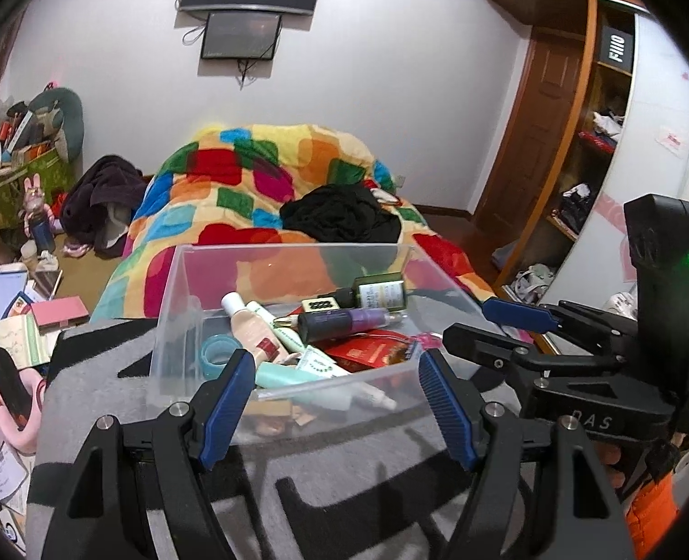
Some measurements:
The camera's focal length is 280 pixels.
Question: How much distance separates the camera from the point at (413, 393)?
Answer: It's roughly 0.20 meters from the lens.

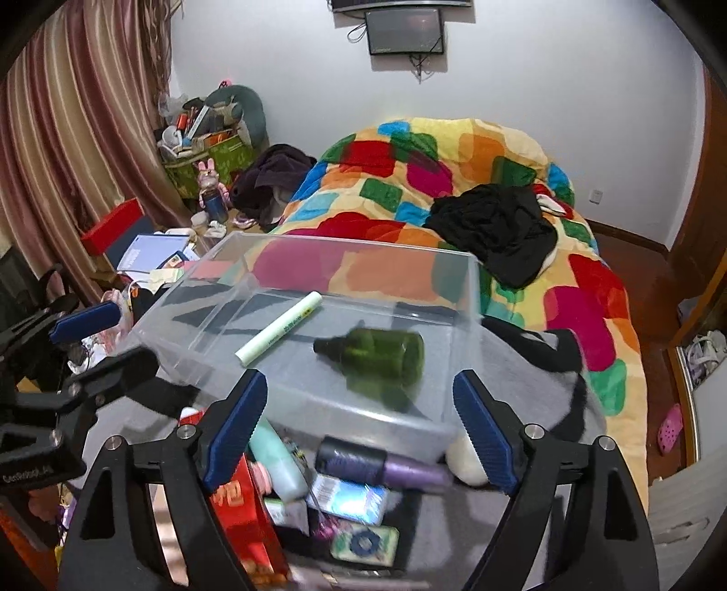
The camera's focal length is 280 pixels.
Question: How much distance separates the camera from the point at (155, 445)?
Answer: It's roughly 0.06 meters from the lens.

